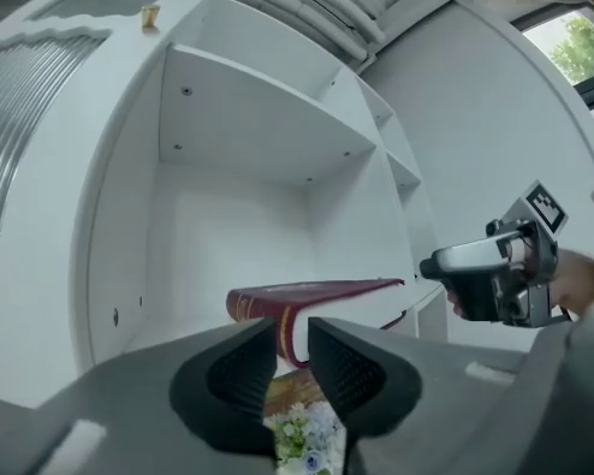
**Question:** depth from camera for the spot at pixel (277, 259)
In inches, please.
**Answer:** 16.3 inches

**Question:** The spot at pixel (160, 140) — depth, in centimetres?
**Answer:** 24.1 centimetres

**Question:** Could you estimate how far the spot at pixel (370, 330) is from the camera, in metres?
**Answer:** 0.087 metres

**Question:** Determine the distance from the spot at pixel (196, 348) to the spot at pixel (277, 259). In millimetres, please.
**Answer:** 349 millimetres

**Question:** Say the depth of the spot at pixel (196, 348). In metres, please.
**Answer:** 0.065 metres

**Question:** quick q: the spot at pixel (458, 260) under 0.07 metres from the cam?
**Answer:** No

